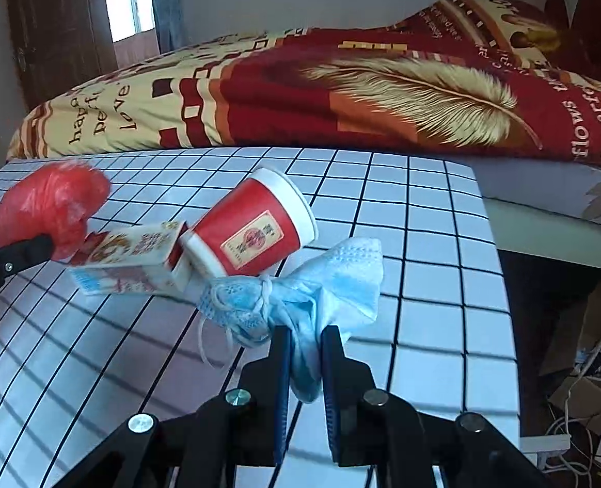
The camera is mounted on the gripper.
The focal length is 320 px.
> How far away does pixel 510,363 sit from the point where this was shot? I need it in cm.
about 15.6cm
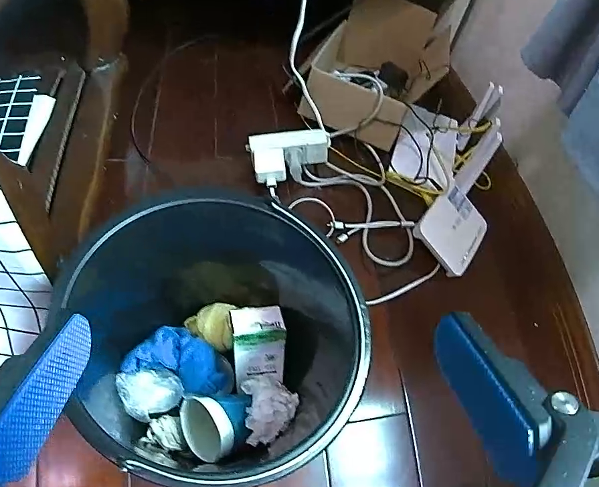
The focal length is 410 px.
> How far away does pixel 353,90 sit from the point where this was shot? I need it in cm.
about 70.1cm
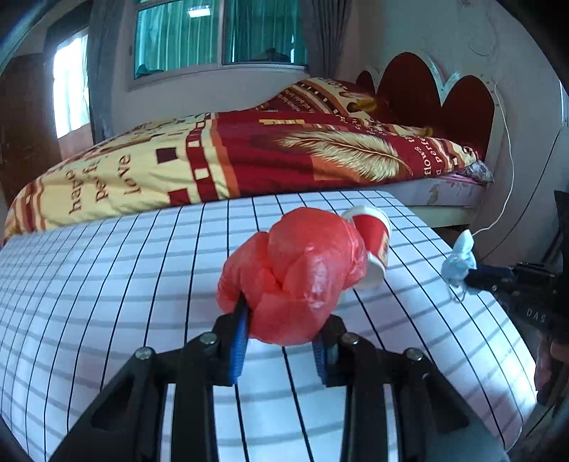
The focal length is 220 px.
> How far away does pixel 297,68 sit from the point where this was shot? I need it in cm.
about 142.7cm
